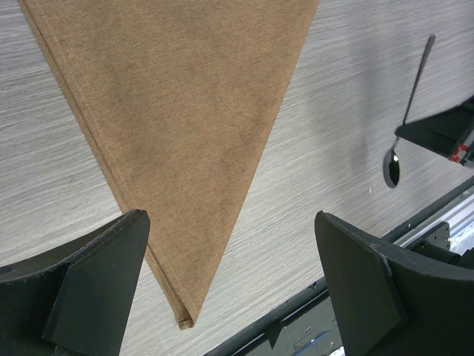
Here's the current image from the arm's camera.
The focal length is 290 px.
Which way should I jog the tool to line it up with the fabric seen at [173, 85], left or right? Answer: From what I can see, left.
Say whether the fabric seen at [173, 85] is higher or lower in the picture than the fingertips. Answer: In the picture, the fabric seen at [173, 85] appears higher than the fingertips.
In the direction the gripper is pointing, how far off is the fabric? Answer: About 0.197 m, forward only.
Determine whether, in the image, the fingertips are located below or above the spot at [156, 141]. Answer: The fingertips appear below the spot at [156, 141] in the image.
